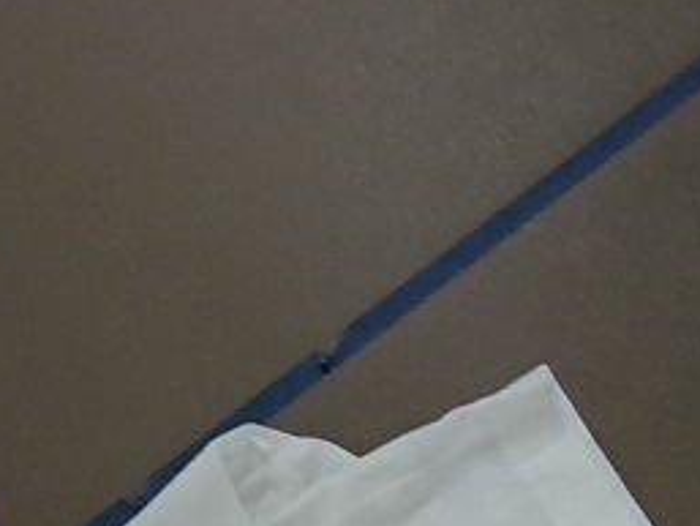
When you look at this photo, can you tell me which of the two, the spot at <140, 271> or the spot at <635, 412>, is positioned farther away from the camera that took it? The spot at <140, 271>.
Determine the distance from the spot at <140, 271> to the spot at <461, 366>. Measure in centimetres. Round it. 12 centimeters.
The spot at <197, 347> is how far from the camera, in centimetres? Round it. 43 centimeters.
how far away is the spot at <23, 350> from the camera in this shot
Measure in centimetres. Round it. 45 centimeters.
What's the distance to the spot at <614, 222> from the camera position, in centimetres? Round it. 40 centimeters.
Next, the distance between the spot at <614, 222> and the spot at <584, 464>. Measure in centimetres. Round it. 8 centimeters.
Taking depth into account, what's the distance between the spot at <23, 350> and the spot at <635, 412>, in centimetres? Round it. 21 centimeters.
